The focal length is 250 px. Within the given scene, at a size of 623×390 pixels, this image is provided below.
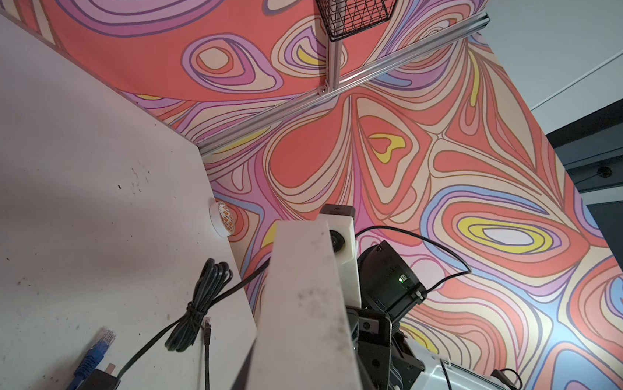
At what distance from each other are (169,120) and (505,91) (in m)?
0.949

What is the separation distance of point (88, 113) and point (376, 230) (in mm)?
665

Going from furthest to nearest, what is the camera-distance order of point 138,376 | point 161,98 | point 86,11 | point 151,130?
point 161,98, point 151,130, point 86,11, point 138,376

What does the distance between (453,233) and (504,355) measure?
0.309 metres

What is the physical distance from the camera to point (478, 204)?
2.337ft

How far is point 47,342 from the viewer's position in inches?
8.00

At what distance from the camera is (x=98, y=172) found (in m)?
0.330

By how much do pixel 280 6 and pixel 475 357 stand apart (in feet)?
2.964

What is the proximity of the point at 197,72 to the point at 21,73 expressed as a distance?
30.0cm

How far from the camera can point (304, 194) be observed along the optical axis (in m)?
0.749

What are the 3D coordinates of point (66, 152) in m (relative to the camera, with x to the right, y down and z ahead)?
(-0.304, -0.049, 0.292)

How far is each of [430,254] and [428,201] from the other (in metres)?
0.138

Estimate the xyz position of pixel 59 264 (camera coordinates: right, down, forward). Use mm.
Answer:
(-256, 65, 236)

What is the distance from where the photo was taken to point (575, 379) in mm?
642

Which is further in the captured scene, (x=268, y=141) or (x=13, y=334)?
(x=268, y=141)

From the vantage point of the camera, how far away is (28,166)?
24.4 centimetres

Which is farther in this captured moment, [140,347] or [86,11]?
[86,11]

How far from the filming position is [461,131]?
29.50 inches

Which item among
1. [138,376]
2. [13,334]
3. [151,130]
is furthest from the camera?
[151,130]

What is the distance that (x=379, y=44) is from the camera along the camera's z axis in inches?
28.43

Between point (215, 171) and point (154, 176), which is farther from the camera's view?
point (215, 171)

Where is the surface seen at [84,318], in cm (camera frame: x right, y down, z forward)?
(-23.3, 11.9, 24.0)

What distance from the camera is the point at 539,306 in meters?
0.667
